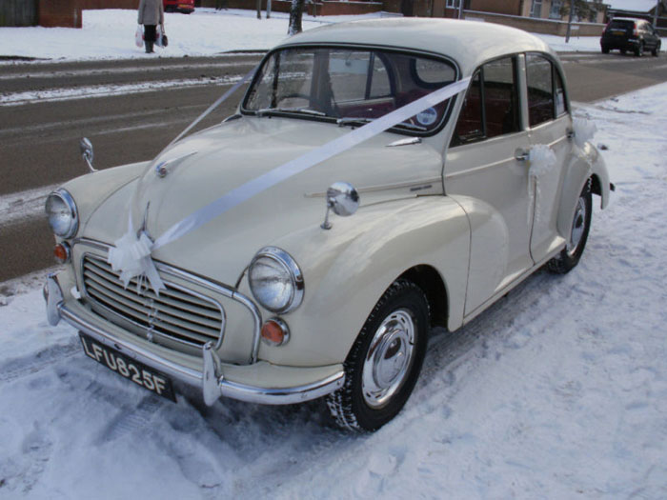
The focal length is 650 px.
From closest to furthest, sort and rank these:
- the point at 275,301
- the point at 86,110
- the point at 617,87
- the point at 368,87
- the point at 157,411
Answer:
the point at 275,301 → the point at 157,411 → the point at 368,87 → the point at 86,110 → the point at 617,87

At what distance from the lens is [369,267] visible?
2.71 m

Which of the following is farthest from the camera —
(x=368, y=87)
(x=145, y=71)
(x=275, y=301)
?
(x=145, y=71)

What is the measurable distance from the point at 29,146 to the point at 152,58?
30.8 feet

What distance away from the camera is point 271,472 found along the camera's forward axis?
2834 millimetres

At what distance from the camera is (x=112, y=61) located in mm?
15102

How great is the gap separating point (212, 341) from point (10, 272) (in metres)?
2.59

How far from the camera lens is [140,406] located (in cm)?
321

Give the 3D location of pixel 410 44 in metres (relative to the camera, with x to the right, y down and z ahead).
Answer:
(0.45, -1.20, 3.78)

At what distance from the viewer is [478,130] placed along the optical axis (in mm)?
3723

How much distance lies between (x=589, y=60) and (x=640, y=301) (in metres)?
23.3

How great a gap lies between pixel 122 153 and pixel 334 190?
5.54 m

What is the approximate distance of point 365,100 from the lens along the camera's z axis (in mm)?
3803

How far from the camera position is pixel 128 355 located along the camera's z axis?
9.39 feet

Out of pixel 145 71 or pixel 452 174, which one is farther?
pixel 145 71

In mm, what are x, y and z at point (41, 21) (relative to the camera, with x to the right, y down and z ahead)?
(-8693, -6807, 19344)

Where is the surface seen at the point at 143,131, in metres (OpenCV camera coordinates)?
(-2.55, -1.59, 8.73)

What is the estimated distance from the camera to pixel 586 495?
9.02 ft

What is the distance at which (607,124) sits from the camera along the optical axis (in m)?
11.3

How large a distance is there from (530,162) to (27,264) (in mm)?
3565

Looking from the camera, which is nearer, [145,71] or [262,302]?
[262,302]

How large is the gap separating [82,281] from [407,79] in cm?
208

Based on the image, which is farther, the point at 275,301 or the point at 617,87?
the point at 617,87
